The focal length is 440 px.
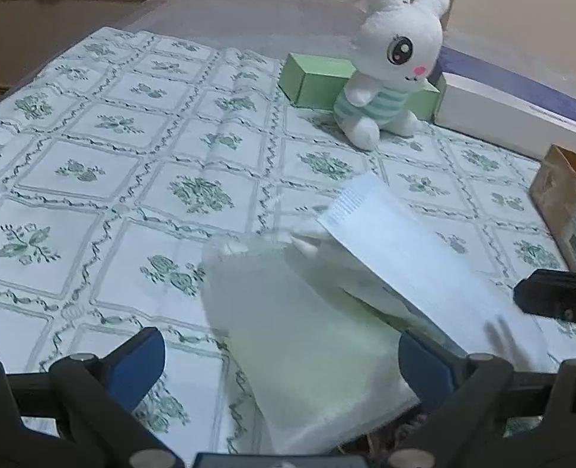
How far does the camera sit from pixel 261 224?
314 mm

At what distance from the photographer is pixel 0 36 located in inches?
46.60

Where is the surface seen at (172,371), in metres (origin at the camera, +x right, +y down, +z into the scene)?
(-0.057, 0.068, 0.208)

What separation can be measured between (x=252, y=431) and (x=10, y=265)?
172mm

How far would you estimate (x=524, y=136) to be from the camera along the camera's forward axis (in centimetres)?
52.0

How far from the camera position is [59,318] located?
0.213 m

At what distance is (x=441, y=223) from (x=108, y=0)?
49.59 inches

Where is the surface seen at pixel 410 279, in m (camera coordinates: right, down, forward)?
(0.061, 0.023, 0.213)

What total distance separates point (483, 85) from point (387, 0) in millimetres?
256

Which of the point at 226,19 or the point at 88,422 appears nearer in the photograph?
the point at 88,422

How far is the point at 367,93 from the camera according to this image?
0.418 meters

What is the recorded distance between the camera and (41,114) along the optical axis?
36.3 centimetres

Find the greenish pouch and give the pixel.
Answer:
[313, 356]

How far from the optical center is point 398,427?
172 mm

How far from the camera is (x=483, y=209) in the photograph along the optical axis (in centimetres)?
39.8

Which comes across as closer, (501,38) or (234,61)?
(234,61)

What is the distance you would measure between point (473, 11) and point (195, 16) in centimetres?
90.9

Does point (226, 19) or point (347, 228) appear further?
point (226, 19)
